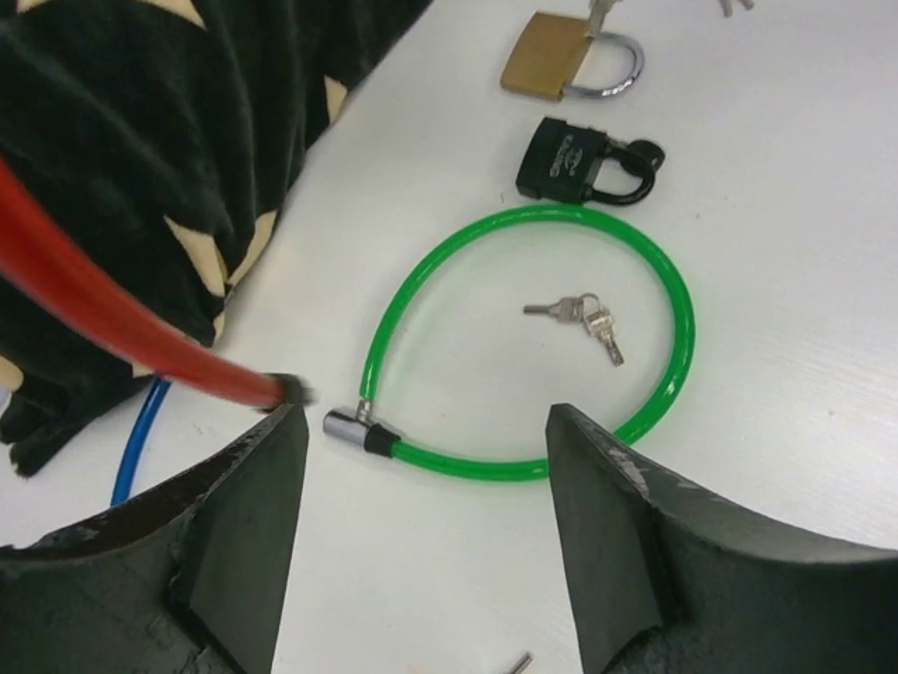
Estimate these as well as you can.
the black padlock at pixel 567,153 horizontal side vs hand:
right
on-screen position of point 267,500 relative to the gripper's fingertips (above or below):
below
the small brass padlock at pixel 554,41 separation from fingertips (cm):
40.6
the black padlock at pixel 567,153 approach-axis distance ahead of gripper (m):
0.281
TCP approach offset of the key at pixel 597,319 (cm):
18.2
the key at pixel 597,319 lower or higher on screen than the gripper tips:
higher
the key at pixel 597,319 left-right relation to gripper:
right
